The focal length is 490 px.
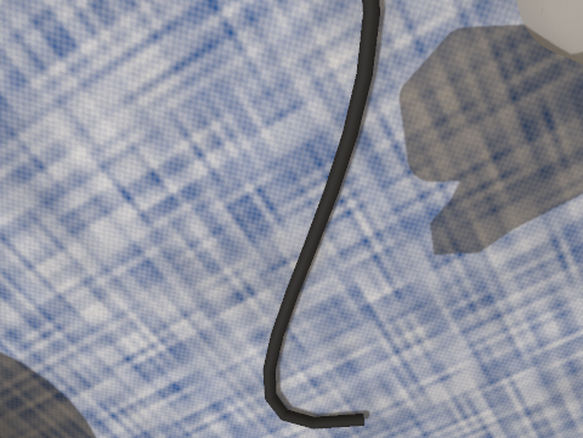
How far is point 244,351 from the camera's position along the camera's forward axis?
8.15 inches

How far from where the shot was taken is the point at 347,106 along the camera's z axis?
0.547 ft

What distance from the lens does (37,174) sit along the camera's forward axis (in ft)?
0.604

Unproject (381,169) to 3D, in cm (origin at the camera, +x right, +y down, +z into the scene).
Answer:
(3.2, -1.7, 17.4)

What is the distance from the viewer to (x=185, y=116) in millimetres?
172

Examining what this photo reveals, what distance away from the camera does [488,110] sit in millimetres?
163

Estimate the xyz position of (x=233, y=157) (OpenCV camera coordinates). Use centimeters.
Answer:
(-2.0, -2.1, 17.6)

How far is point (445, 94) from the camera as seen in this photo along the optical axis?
0.163m

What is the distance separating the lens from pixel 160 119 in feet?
0.569

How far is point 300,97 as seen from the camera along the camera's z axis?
0.167 metres

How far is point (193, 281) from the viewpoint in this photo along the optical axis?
7.72 inches
